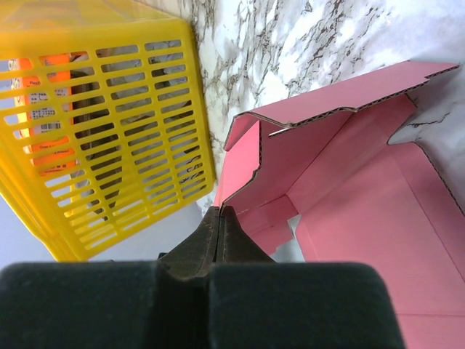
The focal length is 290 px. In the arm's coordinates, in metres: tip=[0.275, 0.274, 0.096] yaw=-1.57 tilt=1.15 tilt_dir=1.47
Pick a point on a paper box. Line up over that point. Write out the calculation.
Paper box: at (310, 155)
Going straight down, the gripper lands at: (340, 170)
Offset right in the image ≈ -0.017 m
Offset up in the image ≈ 0.002 m
Image right, in the arm's axes = (cos(yaw), sin(yaw)) = (cos(-1.57), sin(-1.57)) = (0.001, -1.000)
Image up, in the arm's axes = (-sin(yaw), cos(yaw)) = (1.000, 0.001)
Move = offset right × image right + offset up × image up = -0.017 × (0.001, -1.000) + 0.002 × (1.000, 0.001) = (0.002, 0.017) m
Target = tip + move = (0.275, 0.274) + (0.002, 0.017) = (0.277, 0.291) m
Distance to move = √(0.002² + 0.017²) = 0.017 m
Lined up to begin with (within 0.02 m)? 0.017 < 0.02, so yes
